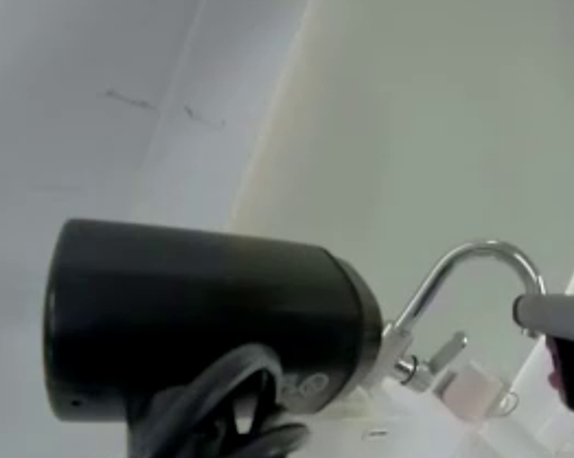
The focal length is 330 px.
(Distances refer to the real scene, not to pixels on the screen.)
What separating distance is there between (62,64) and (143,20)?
0.08 metres

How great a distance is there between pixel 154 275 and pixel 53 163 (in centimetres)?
24.1

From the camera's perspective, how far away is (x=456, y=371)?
1.923 feet

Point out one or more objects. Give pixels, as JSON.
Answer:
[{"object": "coiled cord", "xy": [198, 452]}]

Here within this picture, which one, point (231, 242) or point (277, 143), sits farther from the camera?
point (277, 143)

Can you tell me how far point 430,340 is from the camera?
77.7 cm

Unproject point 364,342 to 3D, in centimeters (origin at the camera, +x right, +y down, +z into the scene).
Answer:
(3.1, 4.2, 12.5)

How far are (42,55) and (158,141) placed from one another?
0.13 metres

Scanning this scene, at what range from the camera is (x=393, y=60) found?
56.4 centimetres

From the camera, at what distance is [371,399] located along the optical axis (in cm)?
39.6

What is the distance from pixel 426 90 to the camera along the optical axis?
0.61 m

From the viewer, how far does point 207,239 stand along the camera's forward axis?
10.9cm

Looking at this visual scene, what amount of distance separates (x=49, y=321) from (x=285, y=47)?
33.7 centimetres

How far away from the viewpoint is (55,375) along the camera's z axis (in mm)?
74

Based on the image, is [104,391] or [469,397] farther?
[469,397]

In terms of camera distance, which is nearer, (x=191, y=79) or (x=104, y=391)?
(x=104, y=391)

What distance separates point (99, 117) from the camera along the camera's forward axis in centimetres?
26.4

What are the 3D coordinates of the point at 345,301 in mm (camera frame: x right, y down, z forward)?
(22, 26, 124)
